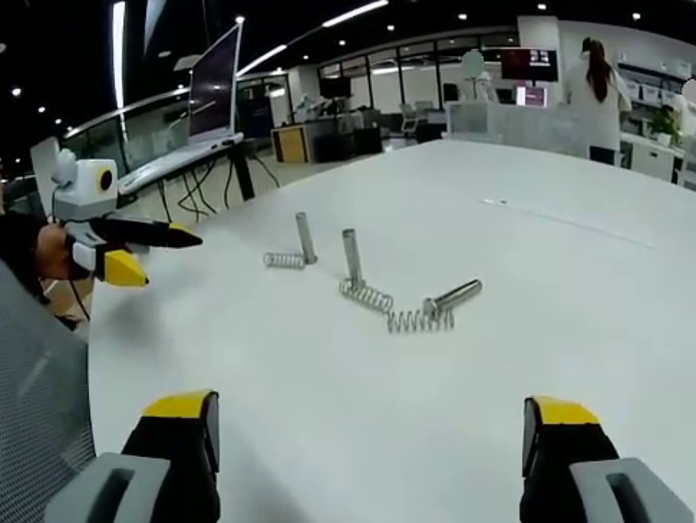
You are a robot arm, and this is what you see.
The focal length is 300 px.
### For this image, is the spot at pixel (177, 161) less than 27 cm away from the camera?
No

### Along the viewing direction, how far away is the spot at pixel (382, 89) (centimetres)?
Around 557.0 cm.

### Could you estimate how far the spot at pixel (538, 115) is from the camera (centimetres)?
Roughly 95.3 cm from the viewpoint.

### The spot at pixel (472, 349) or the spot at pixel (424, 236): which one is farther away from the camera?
It's the spot at pixel (424, 236).

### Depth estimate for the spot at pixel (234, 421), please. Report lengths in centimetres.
I'd estimate 17.2 cm.

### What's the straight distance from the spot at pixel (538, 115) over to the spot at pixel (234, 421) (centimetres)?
It's about 134.7 cm.

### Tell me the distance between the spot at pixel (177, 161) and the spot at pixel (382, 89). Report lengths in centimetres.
618.3 cm or so.

